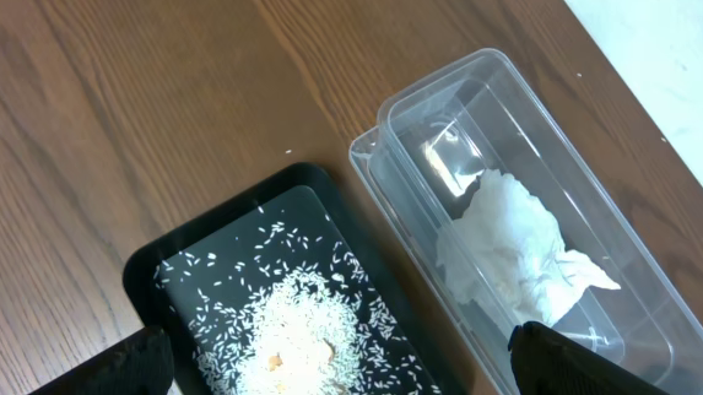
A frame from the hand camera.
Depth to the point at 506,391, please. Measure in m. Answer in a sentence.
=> It's about 0.375 m away.
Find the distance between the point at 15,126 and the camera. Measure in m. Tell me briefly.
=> Approximately 0.353 m.
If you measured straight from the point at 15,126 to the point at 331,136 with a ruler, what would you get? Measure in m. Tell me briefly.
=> Roughly 0.294 m in a straight line.
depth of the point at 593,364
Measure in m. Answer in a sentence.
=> It's roughly 0.070 m from the lens.
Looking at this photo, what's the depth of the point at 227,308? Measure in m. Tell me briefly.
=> Maybe 0.349 m.
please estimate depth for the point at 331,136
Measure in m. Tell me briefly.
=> About 0.412 m.
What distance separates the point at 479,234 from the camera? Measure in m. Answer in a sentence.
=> Its depth is about 0.381 m.
